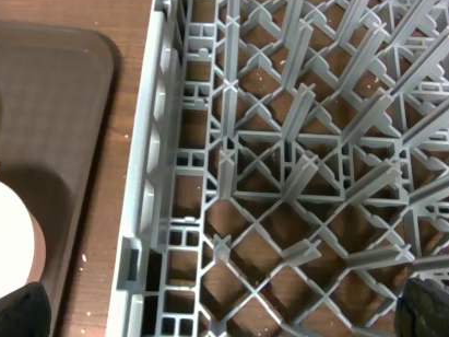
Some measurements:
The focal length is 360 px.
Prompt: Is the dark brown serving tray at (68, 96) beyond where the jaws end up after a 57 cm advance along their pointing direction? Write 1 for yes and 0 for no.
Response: 0

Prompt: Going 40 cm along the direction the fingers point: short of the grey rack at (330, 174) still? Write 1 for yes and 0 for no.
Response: 0

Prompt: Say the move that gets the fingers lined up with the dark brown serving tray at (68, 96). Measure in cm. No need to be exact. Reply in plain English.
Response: To aim the arm at the dark brown serving tray at (68, 96), jog it 14 cm left and 0 cm up.

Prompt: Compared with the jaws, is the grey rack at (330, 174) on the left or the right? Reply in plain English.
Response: From the hand's current position, the grey rack at (330, 174) is to the right.

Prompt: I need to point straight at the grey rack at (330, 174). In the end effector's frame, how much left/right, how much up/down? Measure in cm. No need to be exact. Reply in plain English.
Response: Aligning the claw with the grey rack at (330, 174) in the gripper frame takes 9 cm right and 5 cm down.

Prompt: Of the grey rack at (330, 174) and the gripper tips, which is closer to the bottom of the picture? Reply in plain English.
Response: The gripper tips are nearer the bottom of the picture than the grey rack at (330, 174).

